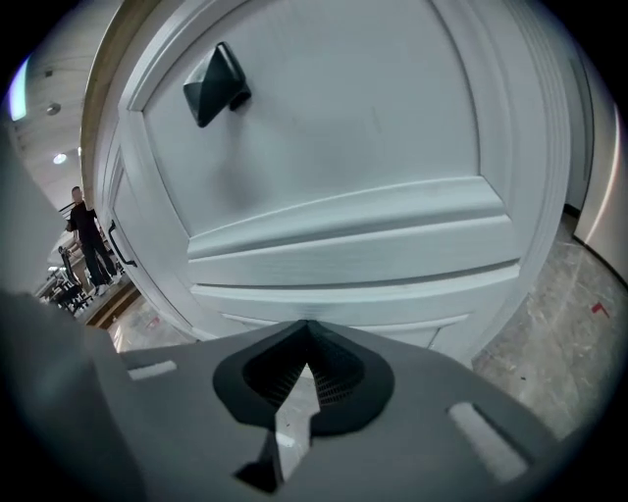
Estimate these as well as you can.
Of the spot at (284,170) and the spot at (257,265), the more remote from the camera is the spot at (257,265).
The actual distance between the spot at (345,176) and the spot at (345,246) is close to 34 mm.
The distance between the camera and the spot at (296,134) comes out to 61 mm.
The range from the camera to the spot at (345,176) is 65 mm.
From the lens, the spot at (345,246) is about 74 mm away.
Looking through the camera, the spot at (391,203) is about 63 mm away.
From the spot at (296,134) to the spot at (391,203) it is 55 mm.
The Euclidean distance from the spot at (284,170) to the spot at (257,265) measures 63 mm.
